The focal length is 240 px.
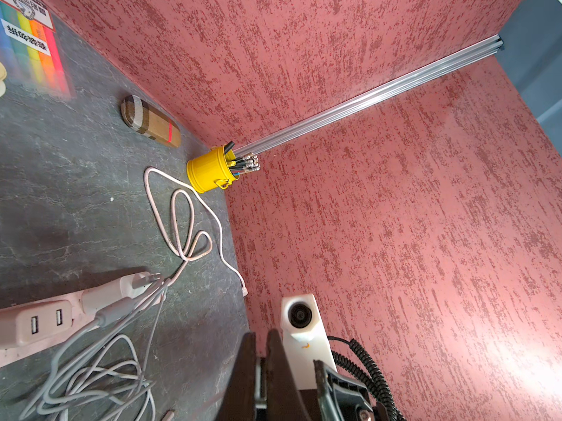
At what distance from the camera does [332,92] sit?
0.781 metres

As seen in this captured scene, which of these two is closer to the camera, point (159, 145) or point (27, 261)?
point (27, 261)

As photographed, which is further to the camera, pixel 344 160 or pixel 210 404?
pixel 344 160

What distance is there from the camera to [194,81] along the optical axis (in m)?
0.571

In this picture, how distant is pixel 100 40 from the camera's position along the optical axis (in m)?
0.427

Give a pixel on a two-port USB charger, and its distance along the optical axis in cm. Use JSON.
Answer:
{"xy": [27, 324], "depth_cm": 16.9}

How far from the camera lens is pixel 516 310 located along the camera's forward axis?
2.152 ft

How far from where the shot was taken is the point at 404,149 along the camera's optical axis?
79.9 cm

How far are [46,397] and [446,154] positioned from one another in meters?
0.976

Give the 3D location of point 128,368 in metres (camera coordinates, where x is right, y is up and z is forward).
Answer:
(-0.213, -0.206, 0.312)

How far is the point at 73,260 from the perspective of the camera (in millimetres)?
280

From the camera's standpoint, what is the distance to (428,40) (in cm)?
70.0

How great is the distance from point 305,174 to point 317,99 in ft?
0.763

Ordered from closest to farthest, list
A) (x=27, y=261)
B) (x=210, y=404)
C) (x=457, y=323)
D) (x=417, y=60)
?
(x=27, y=261)
(x=210, y=404)
(x=457, y=323)
(x=417, y=60)

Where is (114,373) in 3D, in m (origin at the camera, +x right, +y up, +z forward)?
(-0.218, -0.199, 0.290)

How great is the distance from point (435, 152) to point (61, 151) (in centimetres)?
91.4

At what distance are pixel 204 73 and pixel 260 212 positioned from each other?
0.458m

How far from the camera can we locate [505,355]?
643mm
